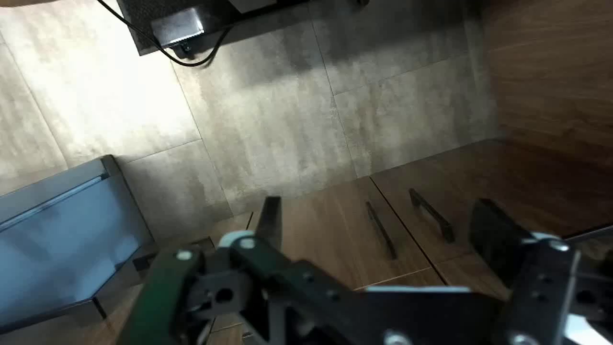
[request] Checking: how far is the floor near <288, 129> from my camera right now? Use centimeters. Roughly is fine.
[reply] 115 centimeters.
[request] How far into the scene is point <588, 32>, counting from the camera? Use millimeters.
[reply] It's roughly 690 millimeters from the lens.
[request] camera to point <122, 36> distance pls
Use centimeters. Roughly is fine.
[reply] Around 107 centimeters.
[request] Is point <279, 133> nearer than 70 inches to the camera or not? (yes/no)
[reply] Yes.
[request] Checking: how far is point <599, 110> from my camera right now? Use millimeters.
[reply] Approximately 706 millimeters.
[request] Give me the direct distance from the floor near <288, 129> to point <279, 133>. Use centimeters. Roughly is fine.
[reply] That's roughly 3 centimeters.
